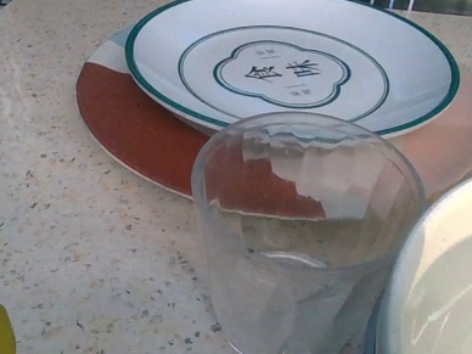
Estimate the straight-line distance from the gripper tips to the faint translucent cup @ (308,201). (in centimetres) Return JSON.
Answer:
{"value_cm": 11.7}
